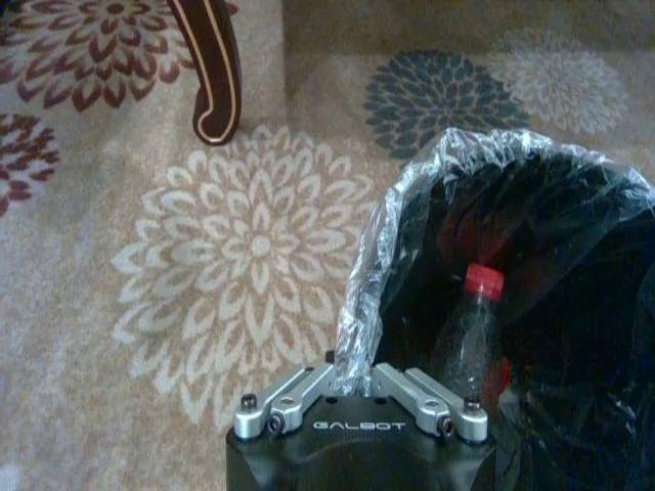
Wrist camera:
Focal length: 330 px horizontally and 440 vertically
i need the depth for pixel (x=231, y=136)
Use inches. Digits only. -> 24.9
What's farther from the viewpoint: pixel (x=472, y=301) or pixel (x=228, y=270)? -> pixel (x=228, y=270)
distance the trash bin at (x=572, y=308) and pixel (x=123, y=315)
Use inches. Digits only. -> 20.9
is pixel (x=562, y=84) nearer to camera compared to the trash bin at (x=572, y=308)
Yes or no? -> No
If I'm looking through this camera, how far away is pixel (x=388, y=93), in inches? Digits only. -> 28.9
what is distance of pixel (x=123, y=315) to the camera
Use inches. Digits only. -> 18.7
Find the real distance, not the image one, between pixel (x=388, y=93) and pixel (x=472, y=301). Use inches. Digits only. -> 21.7
